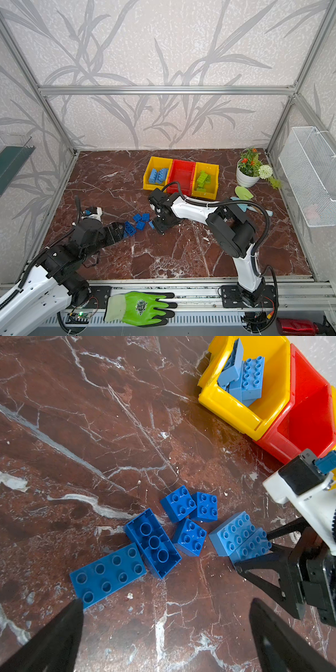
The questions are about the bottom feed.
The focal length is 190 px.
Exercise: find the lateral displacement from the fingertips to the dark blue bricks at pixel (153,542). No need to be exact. Just about 11 mm left.
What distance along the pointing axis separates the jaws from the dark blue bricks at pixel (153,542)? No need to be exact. Roughly 103 mm ahead of the tips.
